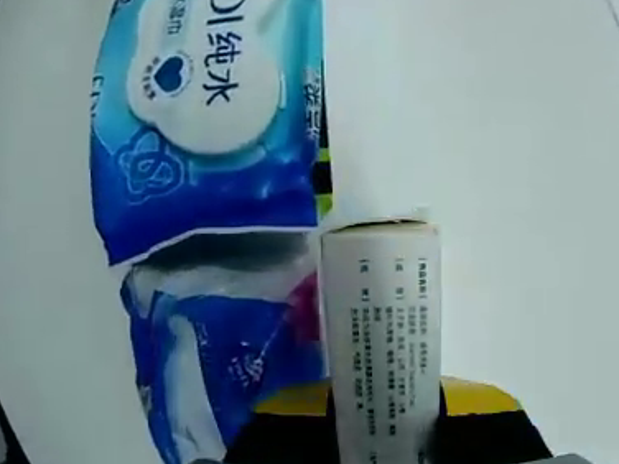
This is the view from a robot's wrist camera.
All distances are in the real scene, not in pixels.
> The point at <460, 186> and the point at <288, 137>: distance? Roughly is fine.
around 4 in
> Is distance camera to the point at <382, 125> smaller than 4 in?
no
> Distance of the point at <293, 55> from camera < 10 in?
yes
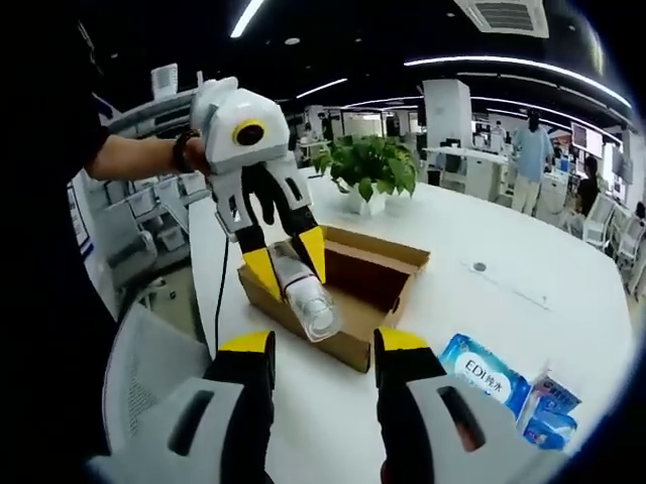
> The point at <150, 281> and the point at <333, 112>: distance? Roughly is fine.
around 243 in
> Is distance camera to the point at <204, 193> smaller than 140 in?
yes
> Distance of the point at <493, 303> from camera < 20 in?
yes
